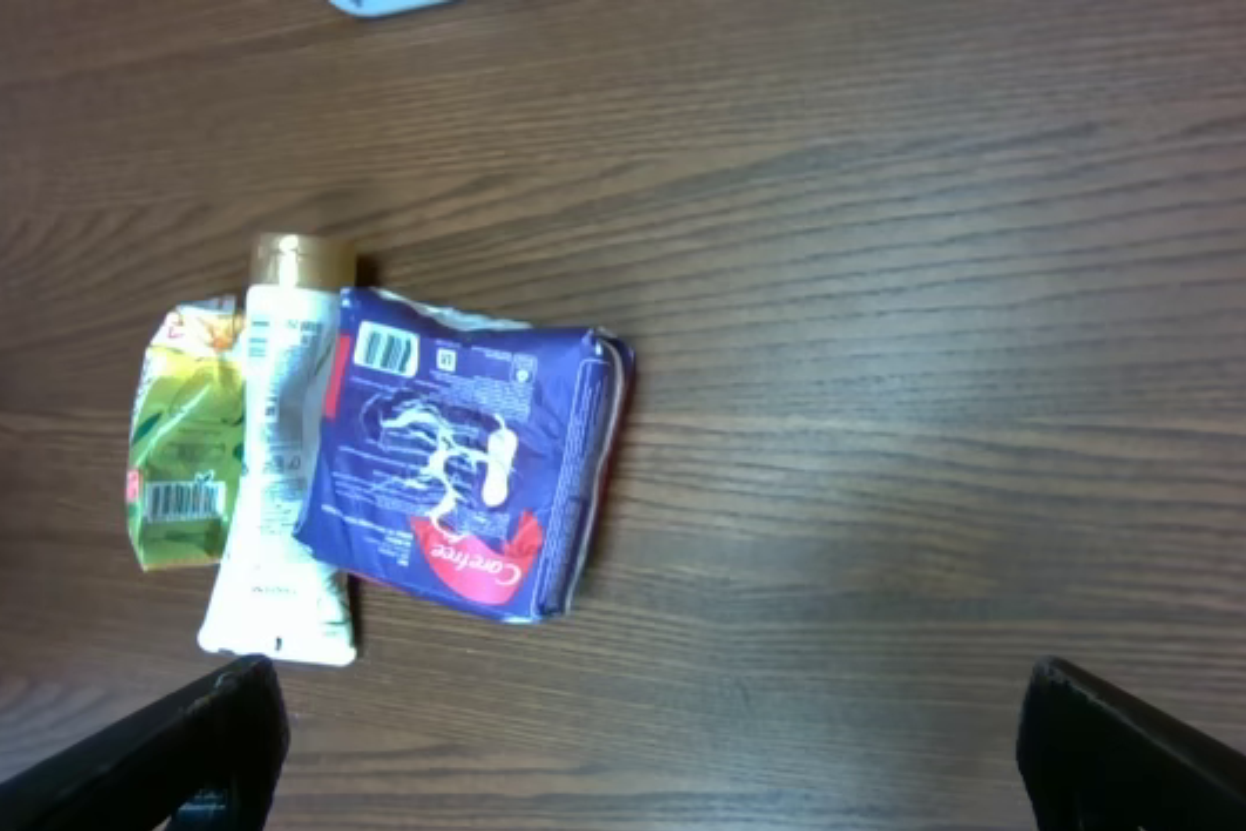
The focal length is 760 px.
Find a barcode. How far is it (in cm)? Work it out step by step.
Pixel: (177, 501)
Edge pixels: (144, 502), (224, 502)
Size in pixels = 224 - 144 = 80 px
Real size ≈ 3.7 cm
Depth = focal length × real size / size in pixels = 760 × 3.7 / 80 = 35.1 cm
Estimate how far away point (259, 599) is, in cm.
37.4
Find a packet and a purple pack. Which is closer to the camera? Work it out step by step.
Packet: at (188, 400), depth ≈ 36.5 cm
Purple pack: at (475, 400), depth ≈ 31.6 cm
Compare the depths: 31.6 < 36.5
Closer to the camera: purple pack
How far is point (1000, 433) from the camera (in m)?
0.312
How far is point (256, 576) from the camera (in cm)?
37.1
